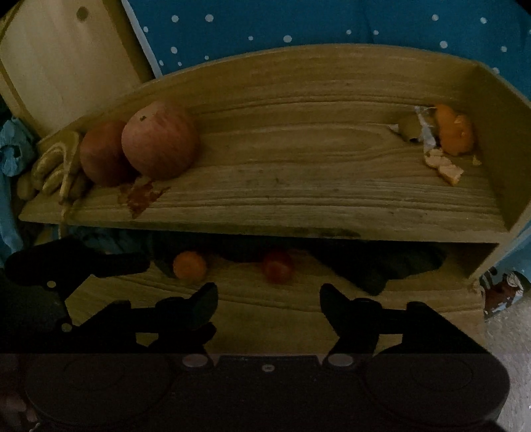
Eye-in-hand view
Query: To put the dried stain dead centre, is aiming the camera a bit more to the right the correct fix?
A. no
B. yes
Result: A
Query: Suppose the small red fruit seen at 277,271 gets packed so it sits right over the dried stain. In the photo, does the small red fruit seen at 277,271 move left or right?
A. right
B. left
Result: B
